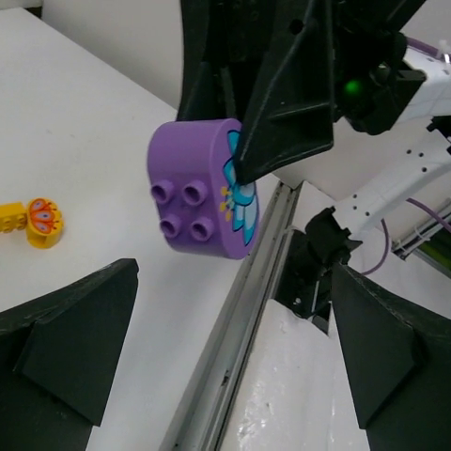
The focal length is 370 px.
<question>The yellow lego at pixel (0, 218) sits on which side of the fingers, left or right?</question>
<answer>Left</answer>
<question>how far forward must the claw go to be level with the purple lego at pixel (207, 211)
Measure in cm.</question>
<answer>2cm</answer>
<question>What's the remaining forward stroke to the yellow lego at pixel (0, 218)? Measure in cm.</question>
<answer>21cm</answer>
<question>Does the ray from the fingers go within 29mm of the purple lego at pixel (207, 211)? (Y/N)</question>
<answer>Y</answer>
